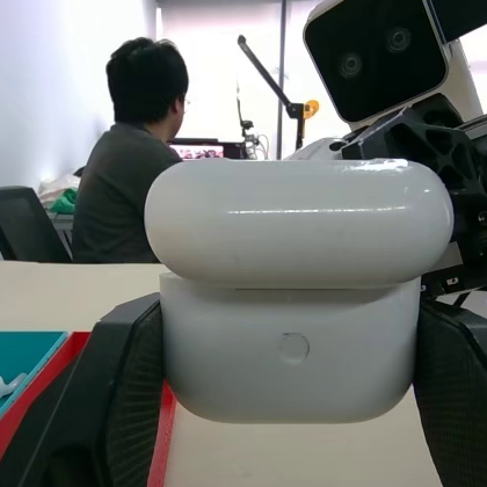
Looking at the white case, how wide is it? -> about 50 millimetres
